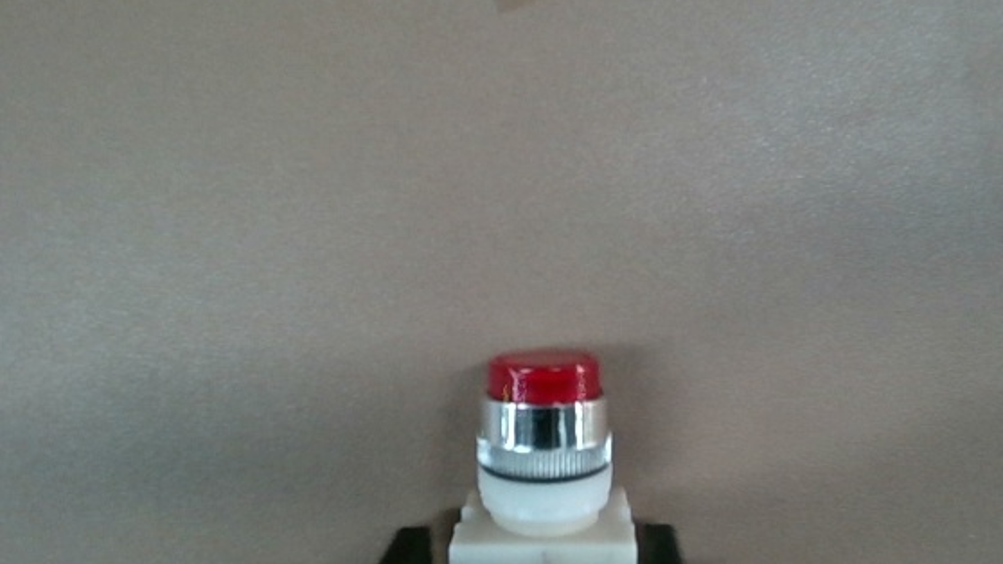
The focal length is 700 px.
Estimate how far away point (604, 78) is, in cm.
15.6
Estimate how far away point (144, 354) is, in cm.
15.6
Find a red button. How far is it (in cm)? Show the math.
Position in the image: (541, 378)
Edge pixels: (489, 377), (599, 377)
Span in the image = 599 - 489 = 110 px
True span ≈ 2.3 cm
Distance from the camera = focal length * true span / span in the image = 700 * 2.3 / 110 = 14.6 cm
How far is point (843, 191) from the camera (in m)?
0.158
